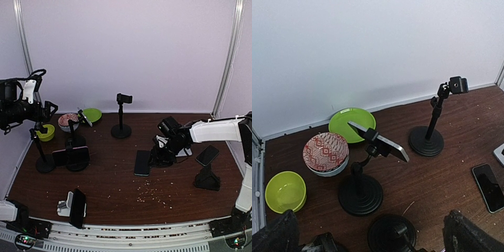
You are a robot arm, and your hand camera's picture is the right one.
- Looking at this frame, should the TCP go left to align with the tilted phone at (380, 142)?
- no
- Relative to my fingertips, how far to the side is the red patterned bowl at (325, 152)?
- 127 mm left
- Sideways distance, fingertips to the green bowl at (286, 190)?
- 225 mm left
